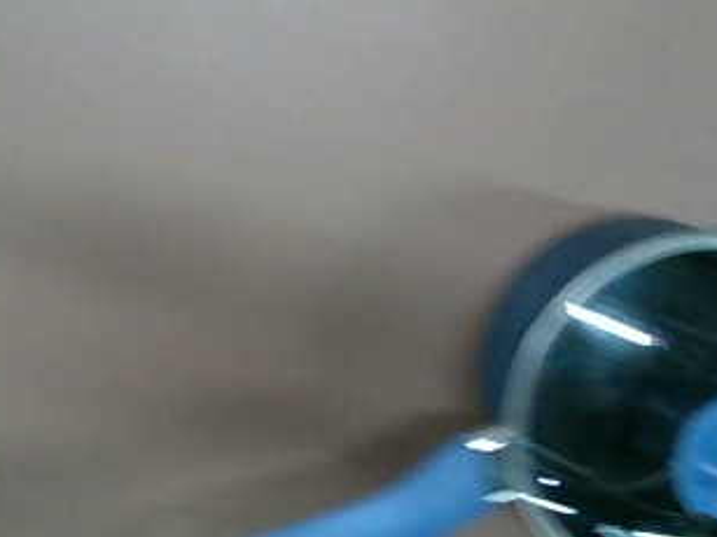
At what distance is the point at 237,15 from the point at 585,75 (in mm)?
179

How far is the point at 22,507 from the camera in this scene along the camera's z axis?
474 millimetres

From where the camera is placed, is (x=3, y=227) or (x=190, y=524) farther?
(x=190, y=524)

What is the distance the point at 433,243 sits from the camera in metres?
0.47

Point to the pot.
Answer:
[622, 363]

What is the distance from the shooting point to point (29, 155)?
435mm

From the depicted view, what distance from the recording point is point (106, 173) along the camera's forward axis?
44.2cm

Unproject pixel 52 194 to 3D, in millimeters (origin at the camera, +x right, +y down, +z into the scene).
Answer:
(-152, -37, 441)

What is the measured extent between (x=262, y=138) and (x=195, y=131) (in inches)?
1.33

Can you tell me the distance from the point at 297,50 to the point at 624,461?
0.25 metres

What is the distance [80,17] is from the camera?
0.42 meters

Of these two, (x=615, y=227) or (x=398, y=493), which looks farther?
(x=615, y=227)

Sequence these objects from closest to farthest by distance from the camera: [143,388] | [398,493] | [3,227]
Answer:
[398,493], [3,227], [143,388]

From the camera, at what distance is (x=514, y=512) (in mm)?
509

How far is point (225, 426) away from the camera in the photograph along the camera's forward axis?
0.48m

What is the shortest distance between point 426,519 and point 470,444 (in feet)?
0.13

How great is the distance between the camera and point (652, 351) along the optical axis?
418 millimetres

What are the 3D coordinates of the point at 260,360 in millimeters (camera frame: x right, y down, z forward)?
(-52, 48, 475)
